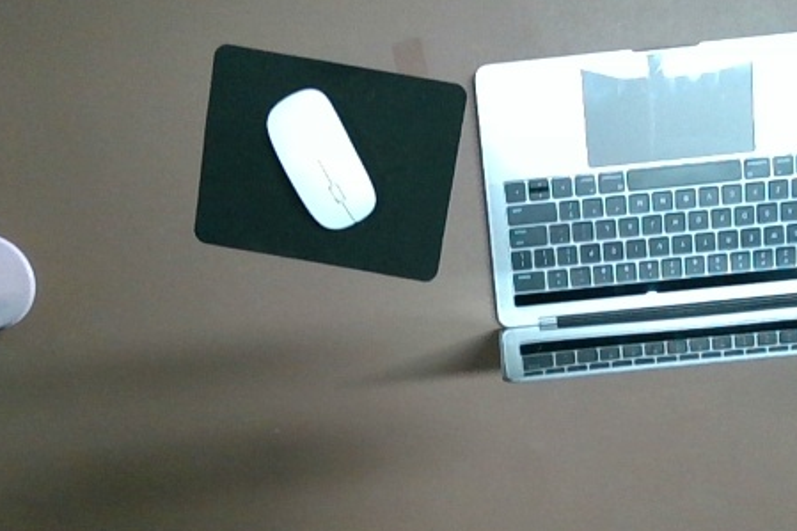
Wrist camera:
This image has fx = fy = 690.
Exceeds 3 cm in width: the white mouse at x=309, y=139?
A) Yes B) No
A) Yes
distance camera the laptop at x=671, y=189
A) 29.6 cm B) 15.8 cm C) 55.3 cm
C) 55.3 cm
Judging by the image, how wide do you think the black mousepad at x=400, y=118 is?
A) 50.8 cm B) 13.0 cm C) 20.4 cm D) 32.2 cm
C) 20.4 cm
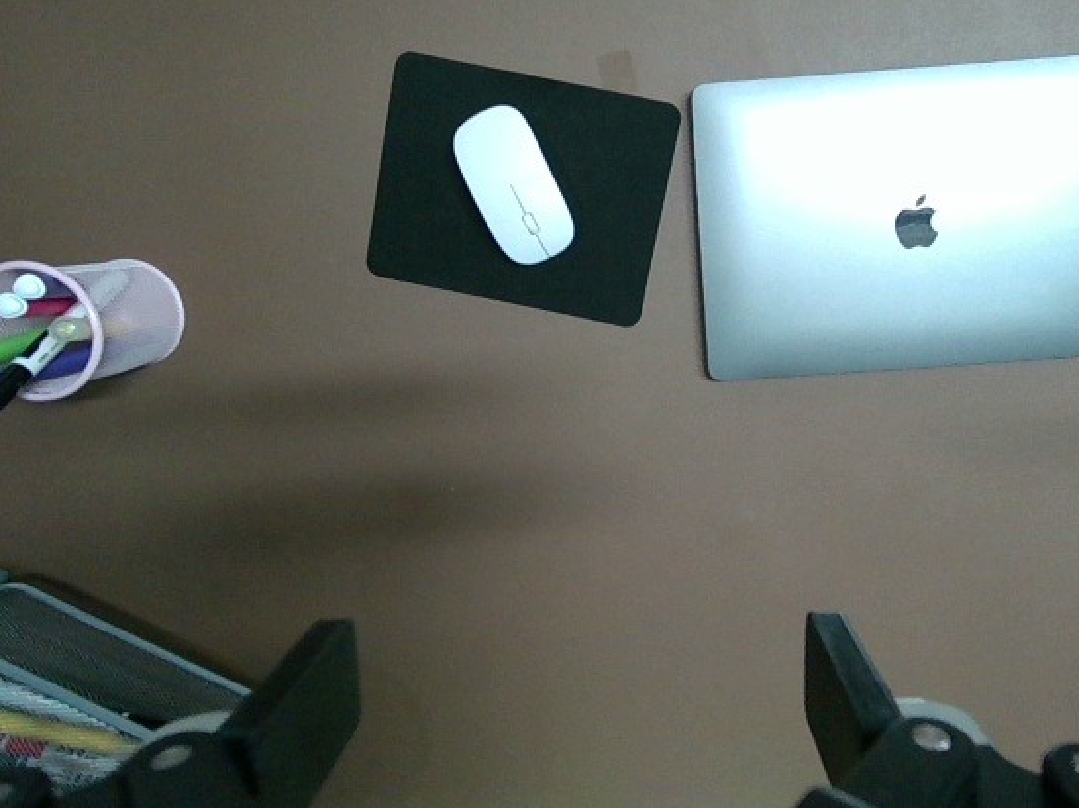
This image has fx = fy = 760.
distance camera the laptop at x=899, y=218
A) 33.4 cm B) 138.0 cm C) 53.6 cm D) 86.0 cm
C) 53.6 cm
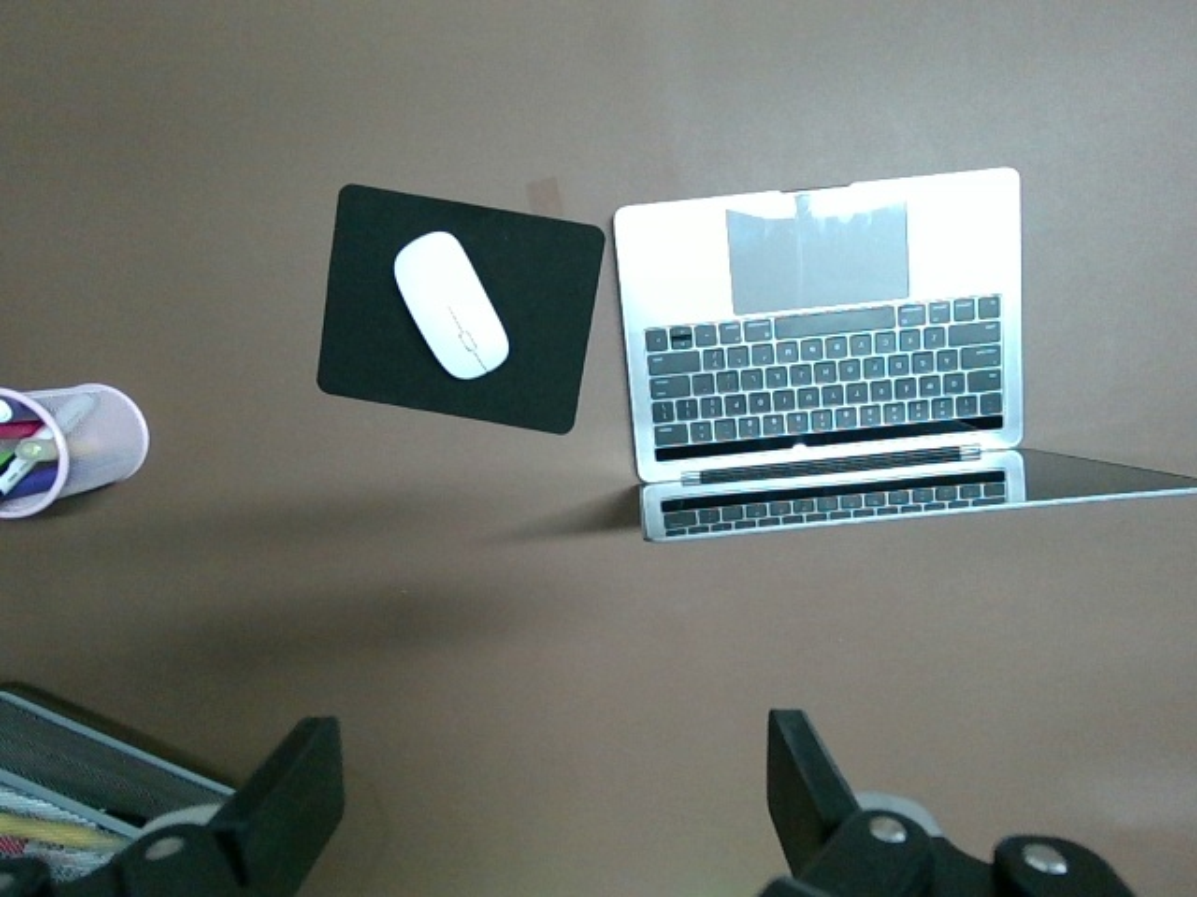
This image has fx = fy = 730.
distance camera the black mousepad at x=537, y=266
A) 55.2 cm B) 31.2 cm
A) 55.2 cm
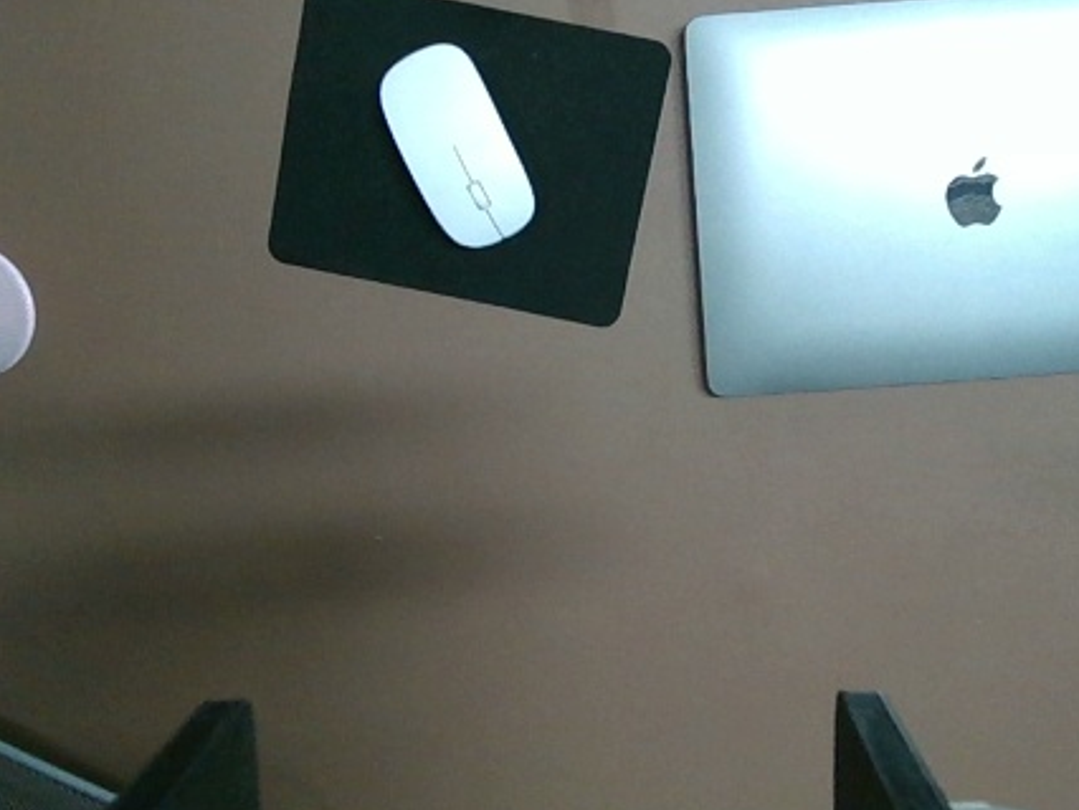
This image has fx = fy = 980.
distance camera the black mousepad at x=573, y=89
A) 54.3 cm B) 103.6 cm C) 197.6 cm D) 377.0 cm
A) 54.3 cm
